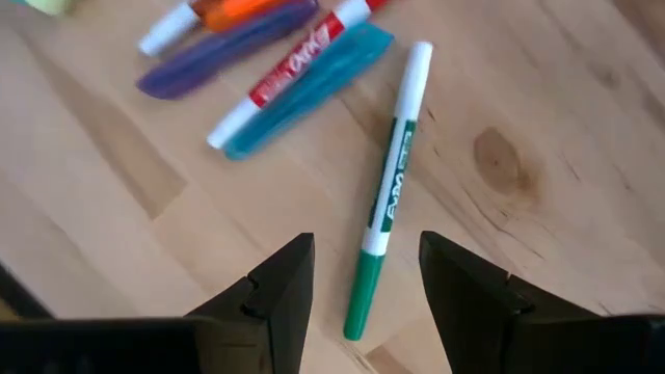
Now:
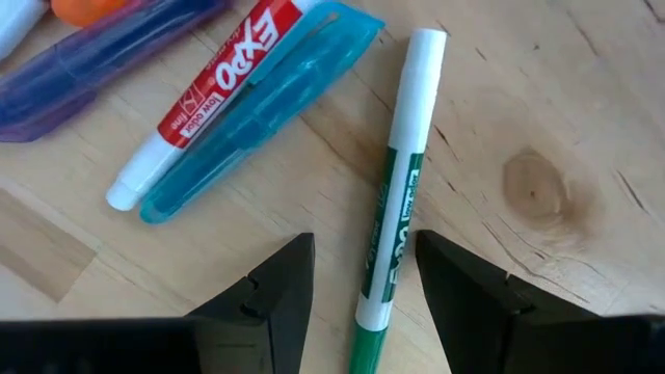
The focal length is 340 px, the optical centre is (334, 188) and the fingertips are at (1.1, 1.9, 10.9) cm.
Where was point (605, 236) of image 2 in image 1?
[553, 202]
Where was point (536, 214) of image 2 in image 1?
[499, 179]
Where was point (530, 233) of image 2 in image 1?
[495, 194]
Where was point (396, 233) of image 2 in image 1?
[393, 178]
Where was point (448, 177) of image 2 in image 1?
[434, 145]
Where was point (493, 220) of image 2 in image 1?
[466, 181]
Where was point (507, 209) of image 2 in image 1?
[477, 173]
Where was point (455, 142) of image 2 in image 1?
[440, 121]
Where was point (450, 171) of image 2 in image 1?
[436, 141]
